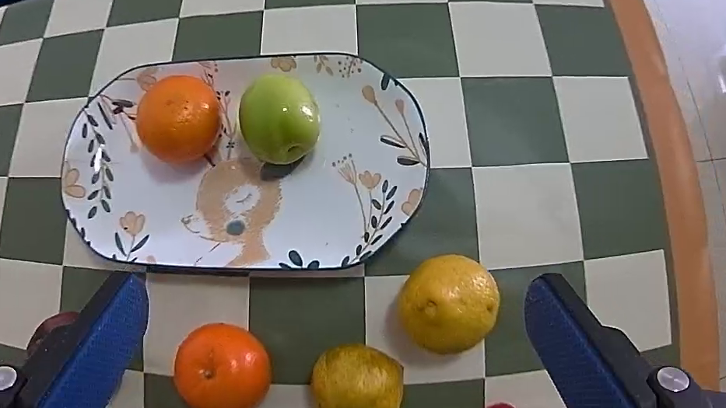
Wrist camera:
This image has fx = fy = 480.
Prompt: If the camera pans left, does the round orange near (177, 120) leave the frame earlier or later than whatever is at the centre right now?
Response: later

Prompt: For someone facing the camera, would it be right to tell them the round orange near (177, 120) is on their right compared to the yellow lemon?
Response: yes

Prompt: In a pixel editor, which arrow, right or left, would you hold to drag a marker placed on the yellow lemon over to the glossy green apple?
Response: left

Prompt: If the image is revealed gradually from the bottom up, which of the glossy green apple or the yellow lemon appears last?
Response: the glossy green apple

